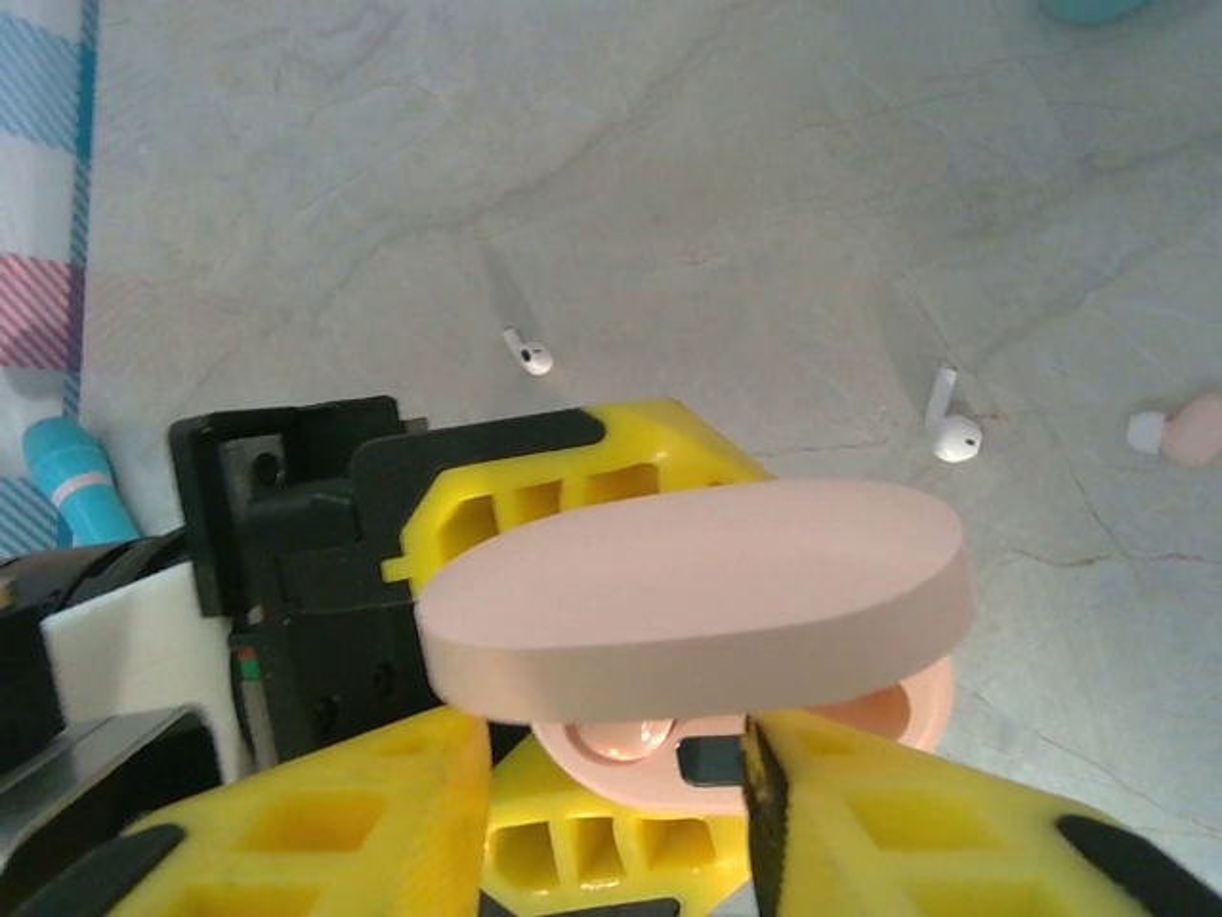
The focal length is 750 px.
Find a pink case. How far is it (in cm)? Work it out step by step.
Location: (686, 593)
Endpoints: (443, 697), (973, 604)
Span in pixels = √((973 - 443)² + (697 - 604)²) = 538 px
Physical span ≈ 5.1 cm
Distance = focal length × physical span / span in pixels = 750 × 5.1 / 538 = 7.1 cm
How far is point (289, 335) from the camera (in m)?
0.441
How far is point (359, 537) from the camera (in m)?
0.114
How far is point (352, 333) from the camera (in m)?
0.413
